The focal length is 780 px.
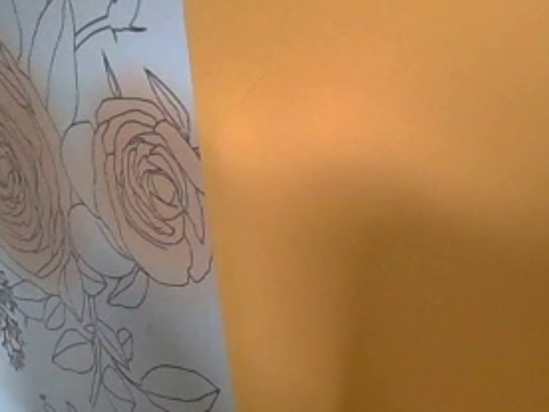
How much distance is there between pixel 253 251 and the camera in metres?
0.091

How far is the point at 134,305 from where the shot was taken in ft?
0.382

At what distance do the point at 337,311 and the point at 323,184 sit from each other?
0.014 m

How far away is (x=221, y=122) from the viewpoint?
0.088 metres

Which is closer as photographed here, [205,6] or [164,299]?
[205,6]

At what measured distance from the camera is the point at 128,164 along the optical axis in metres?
0.106

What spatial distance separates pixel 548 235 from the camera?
0.063m

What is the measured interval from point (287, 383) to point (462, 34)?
48 mm

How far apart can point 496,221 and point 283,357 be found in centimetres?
3.6

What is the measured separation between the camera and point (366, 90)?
72mm

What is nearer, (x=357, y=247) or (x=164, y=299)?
(x=357, y=247)

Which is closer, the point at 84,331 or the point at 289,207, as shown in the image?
the point at 289,207

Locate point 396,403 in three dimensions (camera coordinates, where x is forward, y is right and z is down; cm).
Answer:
(8.1, 1.3, 2.1)

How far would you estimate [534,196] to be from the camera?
62mm

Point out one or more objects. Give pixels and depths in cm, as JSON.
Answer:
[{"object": "paper", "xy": [532, 172], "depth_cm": 6.2}]

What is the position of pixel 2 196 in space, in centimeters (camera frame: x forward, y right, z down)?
(13.8, -4.7, -0.2)

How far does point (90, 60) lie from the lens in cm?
10.5

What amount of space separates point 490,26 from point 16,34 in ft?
0.261
